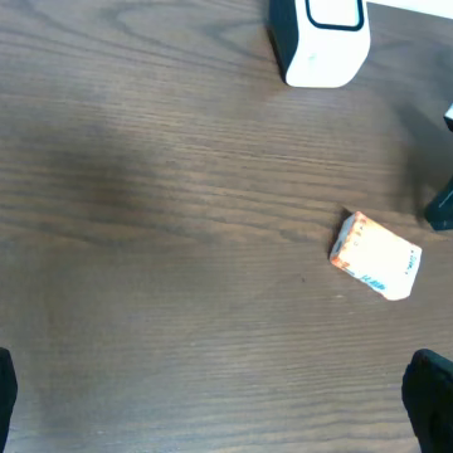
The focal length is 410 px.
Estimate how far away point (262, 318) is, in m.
0.345
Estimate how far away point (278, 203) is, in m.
0.393
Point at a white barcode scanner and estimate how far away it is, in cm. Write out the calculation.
Position in the image: (320, 27)
Edges: (273, 44), (369, 44)
Size in pixels = 369 - 273 = 96 px
True size ≈ 10.2 cm
Depth = focal length × true size / size in pixels = 410 × 10.2 / 96 = 43.6 cm
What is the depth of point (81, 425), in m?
0.278
